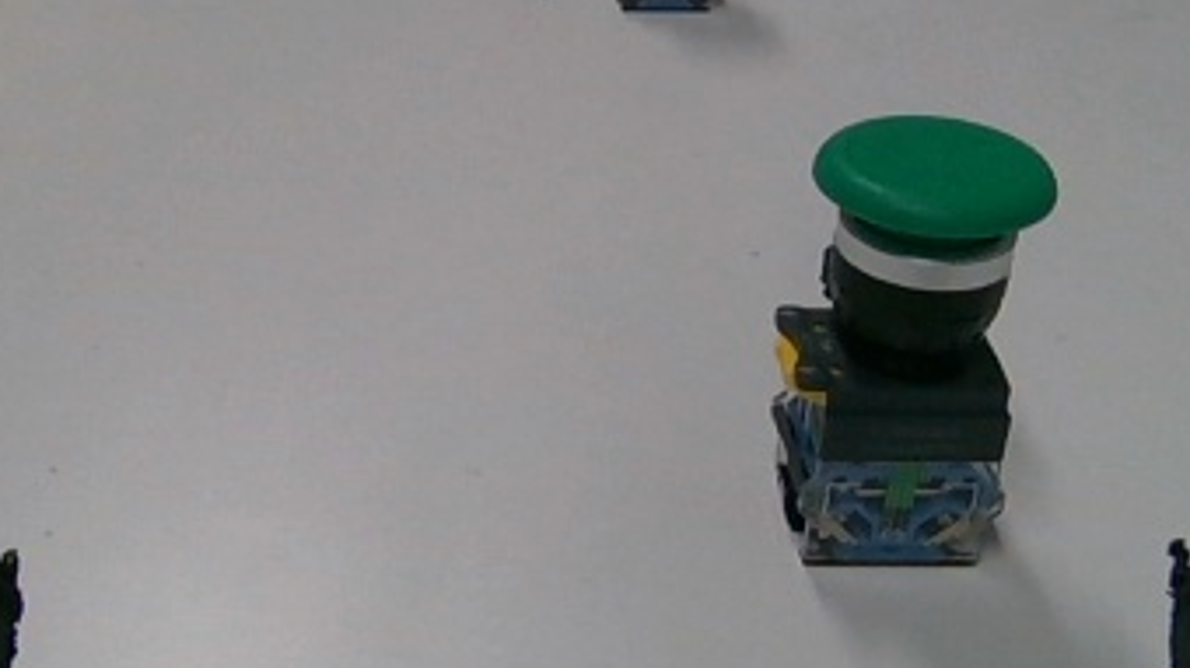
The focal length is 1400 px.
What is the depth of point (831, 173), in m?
0.22
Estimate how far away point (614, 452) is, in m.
0.28
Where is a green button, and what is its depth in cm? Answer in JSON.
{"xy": [915, 176], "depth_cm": 21.7}
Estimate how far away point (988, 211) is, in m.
0.21
